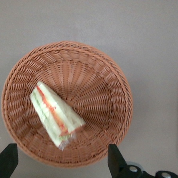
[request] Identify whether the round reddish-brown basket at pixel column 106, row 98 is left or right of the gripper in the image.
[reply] right
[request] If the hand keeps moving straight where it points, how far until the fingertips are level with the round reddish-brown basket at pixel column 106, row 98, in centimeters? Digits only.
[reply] 21.5
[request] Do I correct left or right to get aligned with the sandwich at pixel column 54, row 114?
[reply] left
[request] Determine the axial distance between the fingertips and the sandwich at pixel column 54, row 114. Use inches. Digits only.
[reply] 5.2
